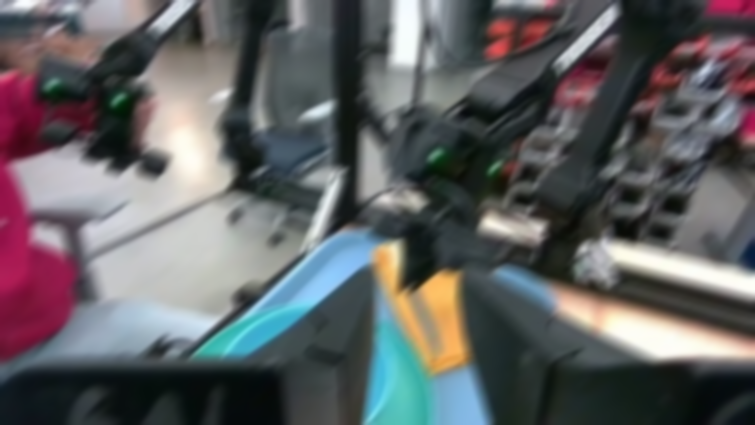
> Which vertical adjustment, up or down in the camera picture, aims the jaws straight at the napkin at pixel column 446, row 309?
down
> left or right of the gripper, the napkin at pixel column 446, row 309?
right
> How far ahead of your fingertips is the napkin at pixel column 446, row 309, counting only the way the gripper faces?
13.0 in
